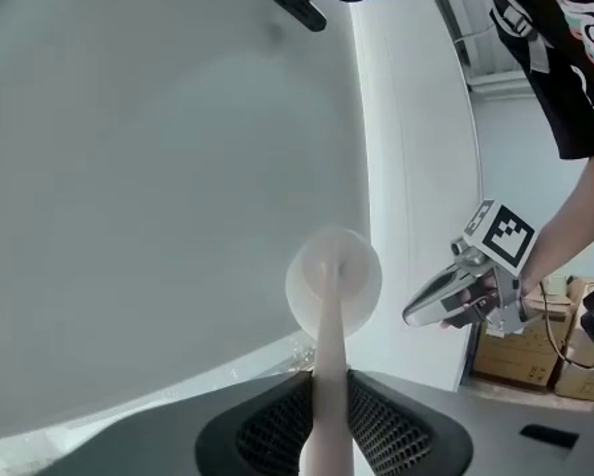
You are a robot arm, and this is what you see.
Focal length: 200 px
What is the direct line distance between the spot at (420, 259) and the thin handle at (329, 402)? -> Approx. 375 mm
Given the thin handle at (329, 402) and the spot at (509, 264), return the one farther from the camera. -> The spot at (509, 264)
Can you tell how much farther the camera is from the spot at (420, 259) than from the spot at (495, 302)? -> Approx. 200 mm
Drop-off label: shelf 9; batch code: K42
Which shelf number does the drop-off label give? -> The drop-off label gives shelf 9.
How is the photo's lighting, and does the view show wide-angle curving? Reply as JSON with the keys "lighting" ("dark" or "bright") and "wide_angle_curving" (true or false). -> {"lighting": "bright", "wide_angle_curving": true}
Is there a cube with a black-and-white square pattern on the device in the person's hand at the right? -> Yes, there is.
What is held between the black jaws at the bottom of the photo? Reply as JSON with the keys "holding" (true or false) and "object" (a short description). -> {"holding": true, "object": "pale pinkish-white stick with a round, translucent far end"}
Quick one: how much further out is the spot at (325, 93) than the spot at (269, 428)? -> Approx. 252 mm
